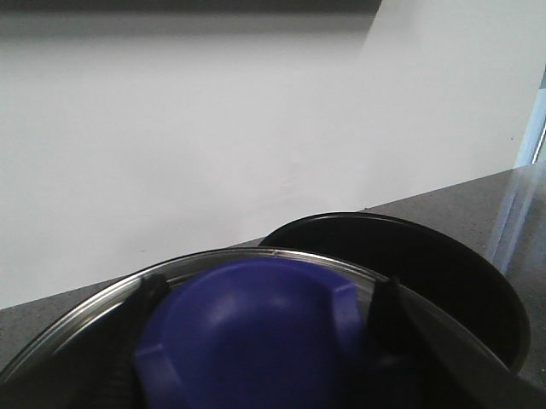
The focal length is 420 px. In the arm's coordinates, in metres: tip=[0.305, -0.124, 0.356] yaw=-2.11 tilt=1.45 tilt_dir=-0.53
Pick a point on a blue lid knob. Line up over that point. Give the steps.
Blue lid knob: at (252, 333)
Where the gripper would land: (272, 306)
Gap right in the image ~ -0.004 m
Gap up in the image ~ -0.018 m
Image right, in the arm's axes = (cos(yaw), sin(yaw)) = (cos(-2.11), sin(-2.11)) = (-0.513, -0.858)
Image up, in the arm's axes = (-sin(yaw), cos(yaw)) = (0.858, -0.513)
Move = gap right * image right + gap up * image up = -0.004 * (-0.513, -0.858) + (-0.018) * (0.858, -0.513) = (-0.013, 0.013) m
Target = tip + move = (0.305, -0.124) + (-0.013, 0.013) = (0.292, -0.111) m
Distance to move = sqrt((-0.013)**2 + 0.013**2) = 0.018 m
Lined up before the move (within 0.02 m)? 0.018 < 0.02, so yes
